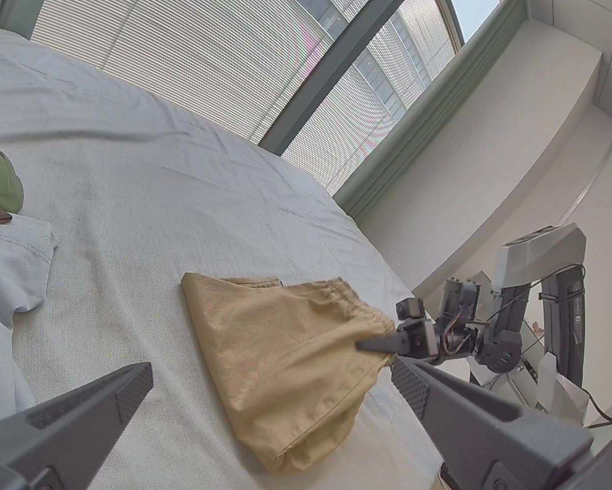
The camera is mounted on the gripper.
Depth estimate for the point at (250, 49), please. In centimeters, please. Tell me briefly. It's 103.6cm away.
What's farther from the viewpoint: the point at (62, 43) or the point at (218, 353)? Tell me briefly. The farther one is the point at (62, 43).
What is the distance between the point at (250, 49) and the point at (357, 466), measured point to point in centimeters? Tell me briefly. Close to 149.6cm.
